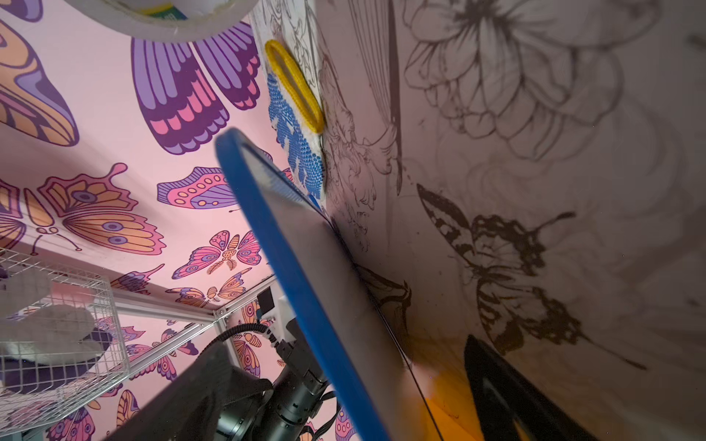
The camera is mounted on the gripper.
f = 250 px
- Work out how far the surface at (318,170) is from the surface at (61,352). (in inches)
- 12.9in
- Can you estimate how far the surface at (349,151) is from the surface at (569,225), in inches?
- 5.3in
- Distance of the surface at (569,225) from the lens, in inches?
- 2.7in
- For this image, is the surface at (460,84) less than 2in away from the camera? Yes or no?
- no
